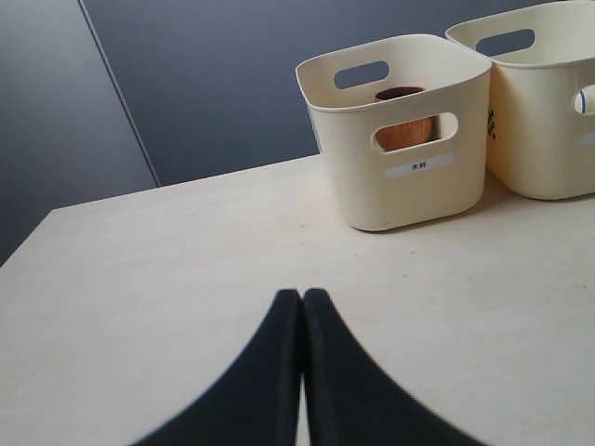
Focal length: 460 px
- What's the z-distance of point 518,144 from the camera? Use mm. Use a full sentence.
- Point 518,144 is at a depth of 480 millimeters.
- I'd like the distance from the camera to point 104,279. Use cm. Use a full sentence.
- Seen from the camera, point 104,279 lies at a depth of 54.5 centimeters.
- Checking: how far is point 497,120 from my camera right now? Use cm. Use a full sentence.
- The depth of point 497,120 is 49.6 centimeters.
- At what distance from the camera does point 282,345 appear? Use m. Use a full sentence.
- Point 282,345 is at a depth of 0.087 meters.
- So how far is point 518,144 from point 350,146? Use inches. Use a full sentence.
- The straight-line distance between point 518,144 and point 350,146 is 7.0 inches.
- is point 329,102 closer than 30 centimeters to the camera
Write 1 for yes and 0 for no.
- 0
